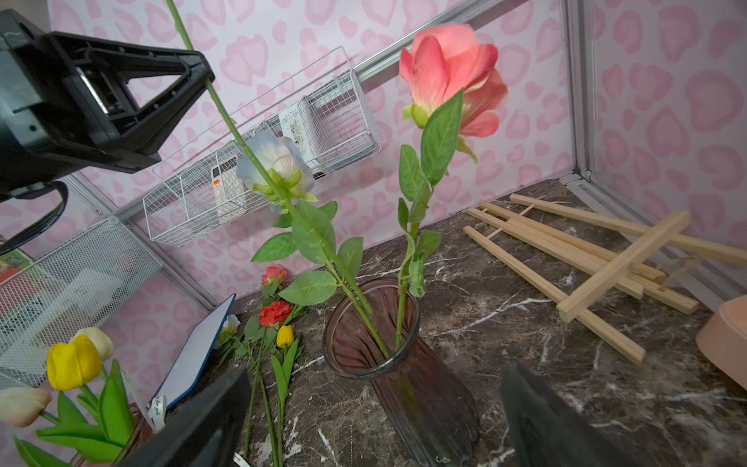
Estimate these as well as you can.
- A robot computes the horizontal offset from the shorter pink rose located at 453,76 to the white-blue rose located at 275,162 in image pixels, with x increasing rightward. Is that offset negative or positive?
(A) positive
(B) negative
- B
- If a perception system reported the white-blue rose located at 275,162's side relative to the gripper in the camera view without error, which side would it report, right or left?
(A) left
(B) right
- A
